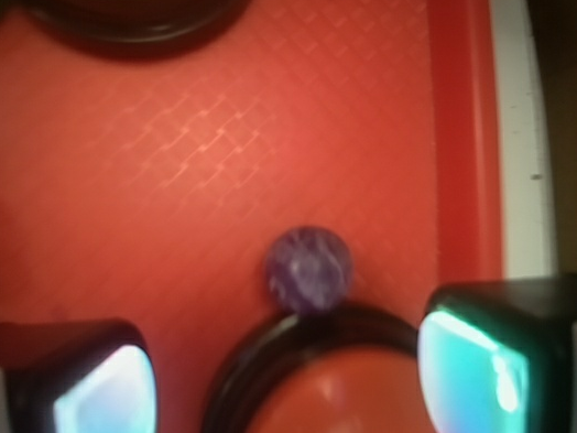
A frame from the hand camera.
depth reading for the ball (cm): 9.9
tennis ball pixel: tennis ball not visible
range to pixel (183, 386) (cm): 11.5
